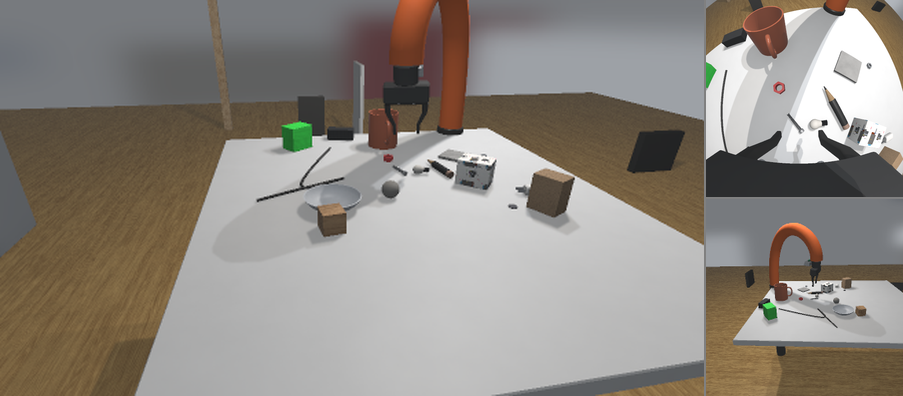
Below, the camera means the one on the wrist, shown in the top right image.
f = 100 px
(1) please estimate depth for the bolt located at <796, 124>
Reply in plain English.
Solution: Estimated at 0.220 m.
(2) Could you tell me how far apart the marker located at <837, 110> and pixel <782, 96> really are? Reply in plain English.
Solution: I'd say 0.134 m.
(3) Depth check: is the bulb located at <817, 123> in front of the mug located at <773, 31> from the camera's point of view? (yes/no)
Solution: No.
